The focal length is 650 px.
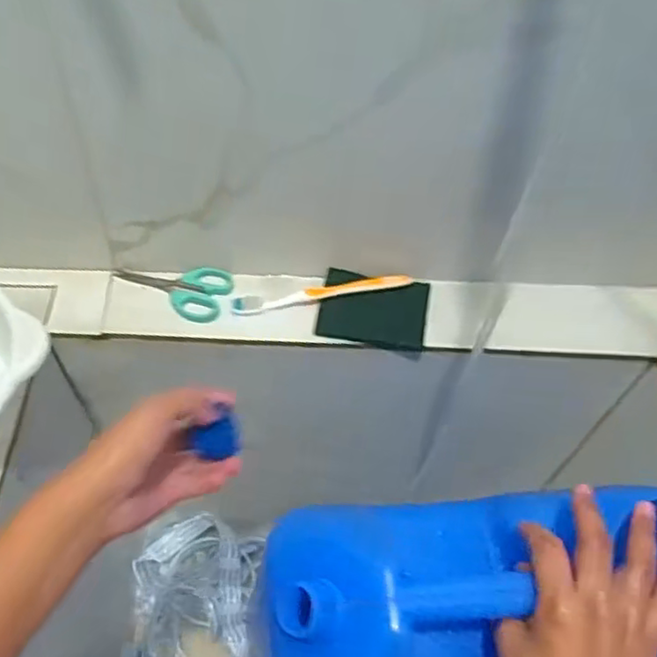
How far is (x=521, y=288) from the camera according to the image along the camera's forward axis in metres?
0.69

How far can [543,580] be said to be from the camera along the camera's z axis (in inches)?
14.88

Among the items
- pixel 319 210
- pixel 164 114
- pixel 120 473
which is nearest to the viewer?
pixel 120 473

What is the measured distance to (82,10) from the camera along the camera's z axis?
19.93 inches

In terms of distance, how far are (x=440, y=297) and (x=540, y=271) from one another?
5.03 inches

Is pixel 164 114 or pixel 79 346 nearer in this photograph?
pixel 164 114

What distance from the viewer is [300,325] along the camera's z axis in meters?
0.64

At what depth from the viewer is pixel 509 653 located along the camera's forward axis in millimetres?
377

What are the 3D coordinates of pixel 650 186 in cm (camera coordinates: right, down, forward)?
(28.6, -11.9, 67.9)

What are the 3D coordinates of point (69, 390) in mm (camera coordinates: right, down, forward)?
(-278, 67, 663)

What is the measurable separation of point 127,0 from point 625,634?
52.4 centimetres

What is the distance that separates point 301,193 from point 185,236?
12.1 cm

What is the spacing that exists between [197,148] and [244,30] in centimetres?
10.0

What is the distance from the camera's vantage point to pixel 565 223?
717 mm

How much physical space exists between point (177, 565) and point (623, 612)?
629 mm

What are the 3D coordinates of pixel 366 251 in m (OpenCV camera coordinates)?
(0.030, -0.069, 0.677)

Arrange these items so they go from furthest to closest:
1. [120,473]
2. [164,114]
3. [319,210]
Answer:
1. [319,210]
2. [164,114]
3. [120,473]

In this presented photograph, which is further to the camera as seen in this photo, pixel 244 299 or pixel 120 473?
pixel 244 299

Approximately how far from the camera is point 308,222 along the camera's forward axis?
64.1 cm

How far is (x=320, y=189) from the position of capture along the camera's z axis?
619mm

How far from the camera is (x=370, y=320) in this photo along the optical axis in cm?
65.7

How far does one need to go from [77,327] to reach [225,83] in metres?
0.26
